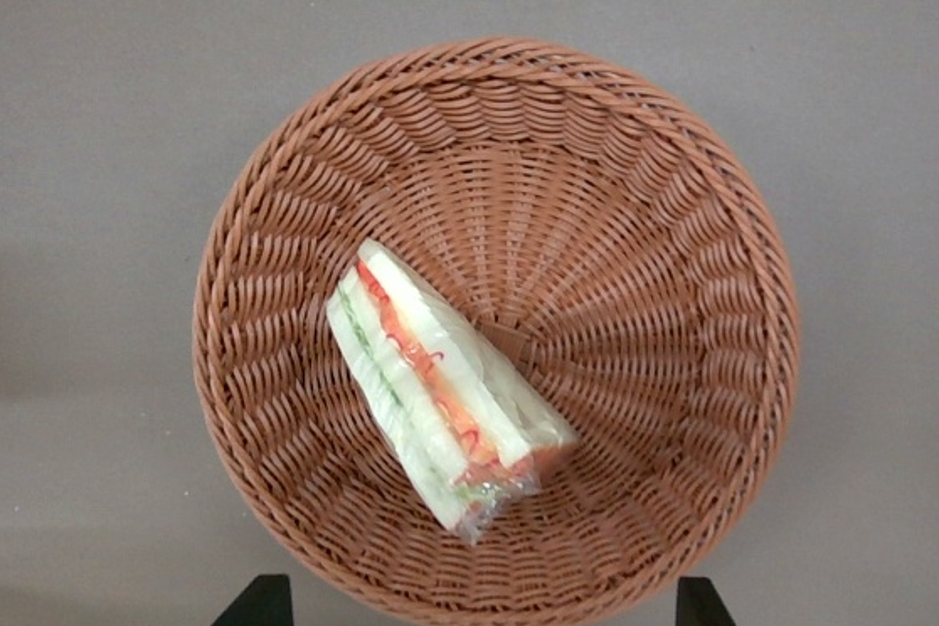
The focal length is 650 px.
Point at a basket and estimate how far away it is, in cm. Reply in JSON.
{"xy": [702, 216], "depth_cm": 31.5}
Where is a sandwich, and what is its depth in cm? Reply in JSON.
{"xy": [441, 392], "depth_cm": 27.2}
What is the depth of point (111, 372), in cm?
37.4
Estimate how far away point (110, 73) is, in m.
0.337
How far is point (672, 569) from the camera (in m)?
0.340
